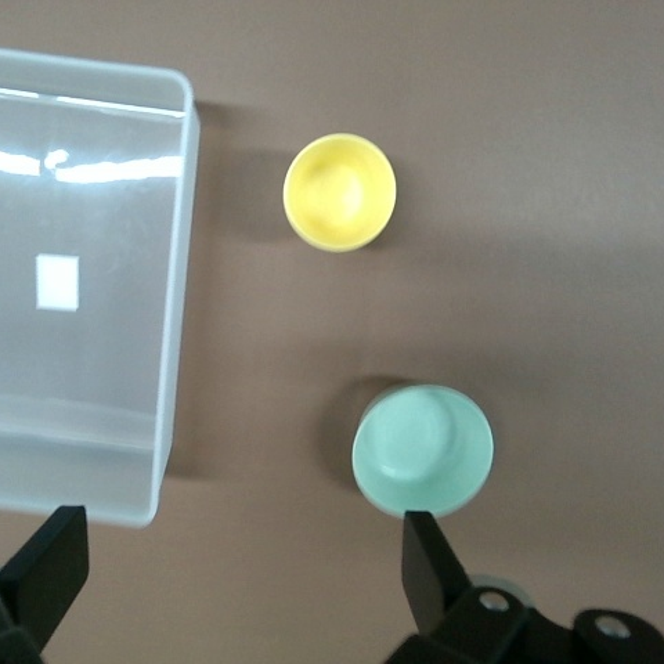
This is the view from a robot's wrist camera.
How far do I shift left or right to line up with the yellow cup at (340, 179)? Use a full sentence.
To line the gripper up with the yellow cup at (340, 179), it needs to move 6 centimetres to the right.
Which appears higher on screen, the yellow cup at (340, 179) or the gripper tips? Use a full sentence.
The yellow cup at (340, 179) is higher in the photo.
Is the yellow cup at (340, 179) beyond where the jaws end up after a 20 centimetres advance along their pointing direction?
Yes
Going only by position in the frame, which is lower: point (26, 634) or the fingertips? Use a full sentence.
Point (26, 634) is lower in the frame.
